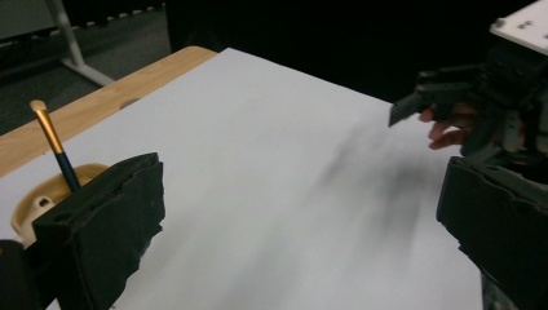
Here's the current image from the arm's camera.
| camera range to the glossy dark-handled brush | 213mm |
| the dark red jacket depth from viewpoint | no dark red jacket in view |
